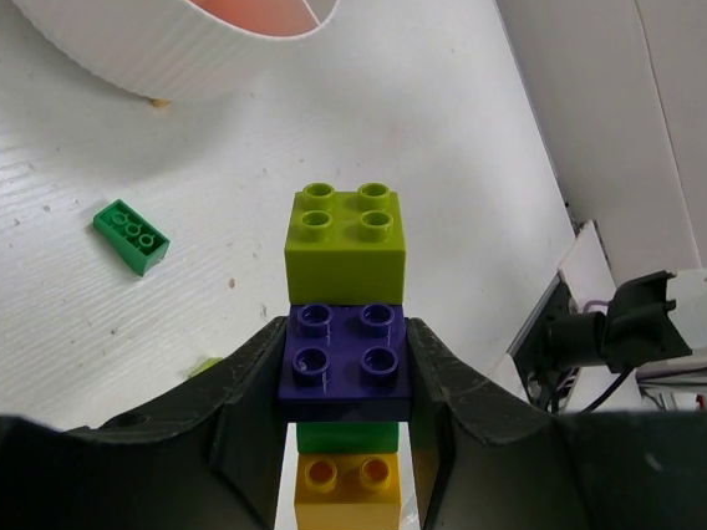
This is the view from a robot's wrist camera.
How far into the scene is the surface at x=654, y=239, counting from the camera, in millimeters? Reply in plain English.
From the viewpoint of this photo, the surface at x=654, y=239 is 740 millimeters away.
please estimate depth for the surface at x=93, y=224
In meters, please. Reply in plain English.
The camera is separated from the surface at x=93, y=224 by 0.232 meters.
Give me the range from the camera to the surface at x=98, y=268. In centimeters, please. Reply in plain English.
Looking through the camera, the surface at x=98, y=268 is about 23.2 centimeters away.
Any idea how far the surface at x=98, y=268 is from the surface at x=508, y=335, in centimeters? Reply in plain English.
The Euclidean distance from the surface at x=98, y=268 to the surface at x=508, y=335 measures 41.0 centimeters.
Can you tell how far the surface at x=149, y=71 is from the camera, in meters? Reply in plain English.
The depth of the surface at x=149, y=71 is 0.220 meters.
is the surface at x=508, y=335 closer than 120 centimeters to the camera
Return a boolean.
true
